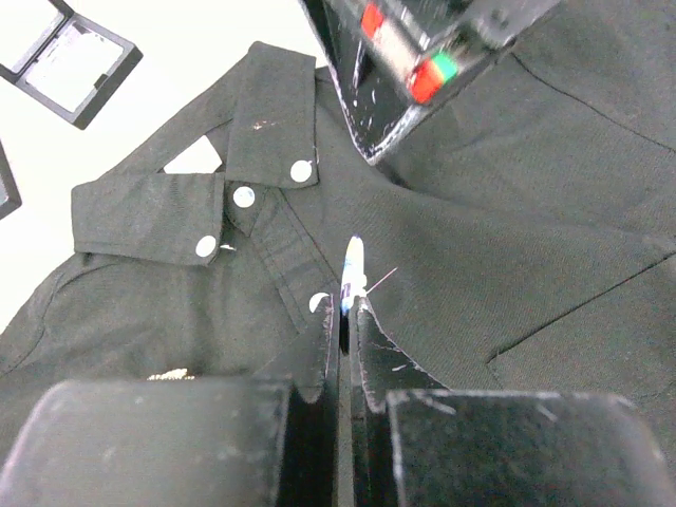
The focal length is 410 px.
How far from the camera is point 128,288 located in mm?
229

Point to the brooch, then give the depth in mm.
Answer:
[353, 271], 141 mm

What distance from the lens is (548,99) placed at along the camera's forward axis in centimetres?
21.6

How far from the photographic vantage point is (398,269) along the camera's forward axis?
0.676 ft

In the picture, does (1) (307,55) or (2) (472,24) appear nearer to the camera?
(2) (472,24)

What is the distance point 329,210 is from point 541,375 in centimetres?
12.9

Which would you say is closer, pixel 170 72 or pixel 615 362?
pixel 615 362

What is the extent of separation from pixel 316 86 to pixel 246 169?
6.7cm

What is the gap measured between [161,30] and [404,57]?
0.28m

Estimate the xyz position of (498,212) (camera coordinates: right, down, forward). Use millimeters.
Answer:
(77, -21, 205)

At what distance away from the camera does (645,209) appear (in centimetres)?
19.1

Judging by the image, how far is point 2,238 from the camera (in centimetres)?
26.5

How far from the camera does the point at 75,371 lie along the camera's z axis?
217mm

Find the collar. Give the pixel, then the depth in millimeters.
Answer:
[273,116], 231 millimeters

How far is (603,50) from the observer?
0.22 meters

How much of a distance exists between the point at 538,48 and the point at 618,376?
17.4 cm

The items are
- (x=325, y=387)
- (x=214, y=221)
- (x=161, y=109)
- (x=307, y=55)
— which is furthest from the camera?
(x=161, y=109)

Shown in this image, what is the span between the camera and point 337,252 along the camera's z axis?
0.21 m

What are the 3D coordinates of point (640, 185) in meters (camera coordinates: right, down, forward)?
(0.142, -0.033, 0.195)
